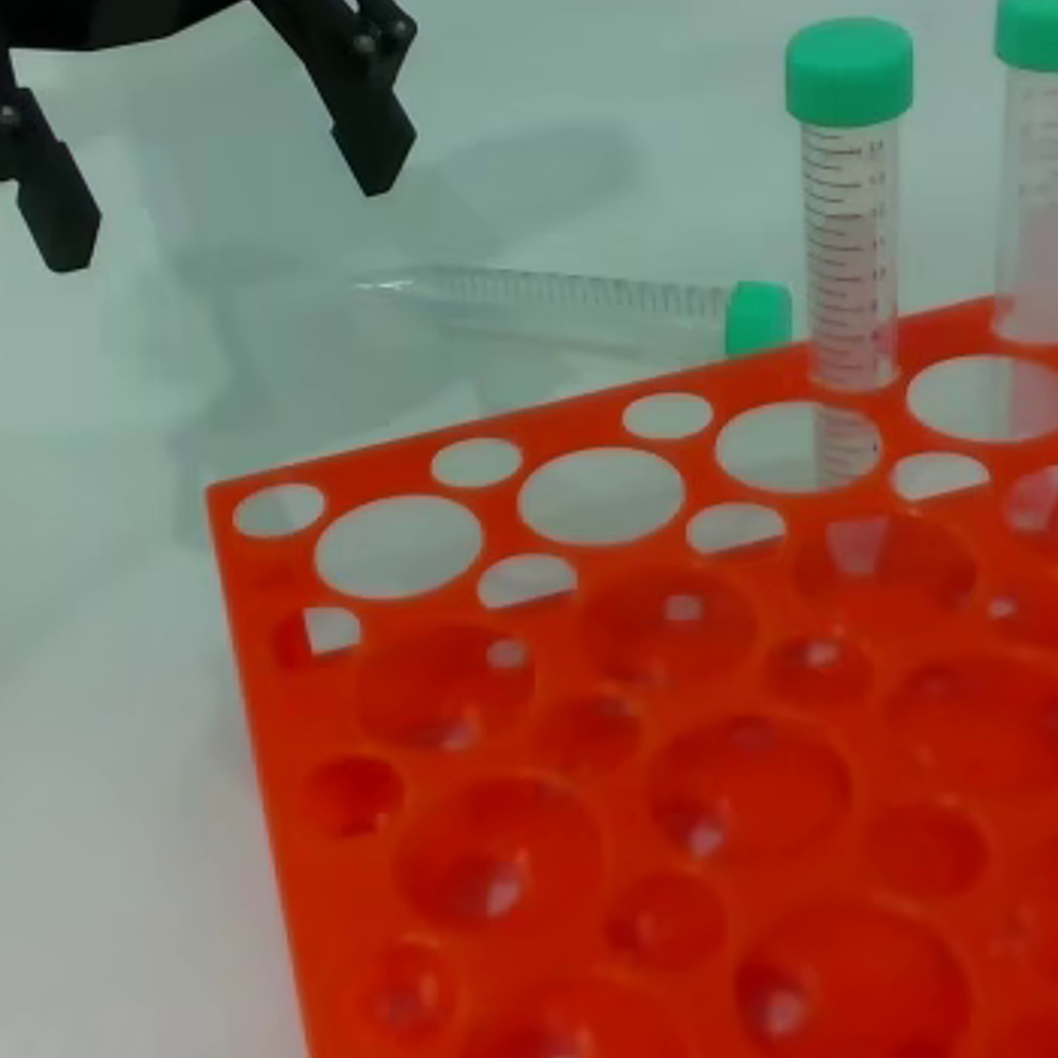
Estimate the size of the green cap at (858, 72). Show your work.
Real size ≈ 2.0 cm
Opposite edges: (787, 72), (911, 72)
Size in the image = 911 - 787 = 124 px
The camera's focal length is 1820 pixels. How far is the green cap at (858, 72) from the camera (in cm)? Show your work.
Distance from the camera = focal length × real size / size in the image = 1820 × 2.0 / 124 = 29.4 cm
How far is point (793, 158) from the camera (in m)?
0.546
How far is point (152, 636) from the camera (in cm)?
40.4
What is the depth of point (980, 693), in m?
0.295
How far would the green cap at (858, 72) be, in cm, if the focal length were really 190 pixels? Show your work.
Distance from the camera = focal length × real size / size in the image = 190 × 2.0 / 124 = 3.1 cm
